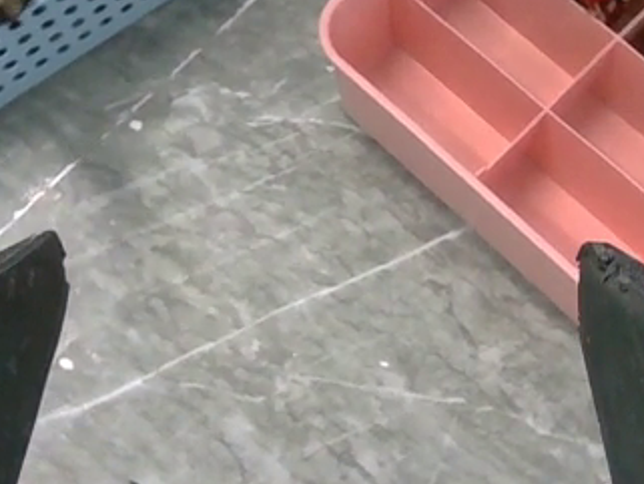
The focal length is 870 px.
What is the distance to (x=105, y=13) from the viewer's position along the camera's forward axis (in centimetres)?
50.8

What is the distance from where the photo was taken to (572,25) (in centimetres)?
47.2

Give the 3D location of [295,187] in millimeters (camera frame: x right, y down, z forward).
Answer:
(-15, -32, 509)

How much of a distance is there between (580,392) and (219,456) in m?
0.195

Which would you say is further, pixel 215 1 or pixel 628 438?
pixel 215 1

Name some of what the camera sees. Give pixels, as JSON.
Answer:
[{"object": "pink tray", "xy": [448, 127]}]

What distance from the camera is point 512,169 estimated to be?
48.3 centimetres

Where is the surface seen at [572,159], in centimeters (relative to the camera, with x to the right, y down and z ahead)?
(13.5, -4.4, 46.1)

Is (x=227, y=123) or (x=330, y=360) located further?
(x=227, y=123)

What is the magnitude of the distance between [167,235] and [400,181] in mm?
138

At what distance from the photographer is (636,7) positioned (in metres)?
0.484

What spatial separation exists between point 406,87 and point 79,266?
0.708 feet

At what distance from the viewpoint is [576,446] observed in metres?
0.465

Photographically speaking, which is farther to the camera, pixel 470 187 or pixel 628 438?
pixel 470 187

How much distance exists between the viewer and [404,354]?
18.95 inches

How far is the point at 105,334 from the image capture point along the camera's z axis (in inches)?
19.31

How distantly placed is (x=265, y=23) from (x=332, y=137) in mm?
88

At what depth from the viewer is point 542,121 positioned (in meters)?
0.446
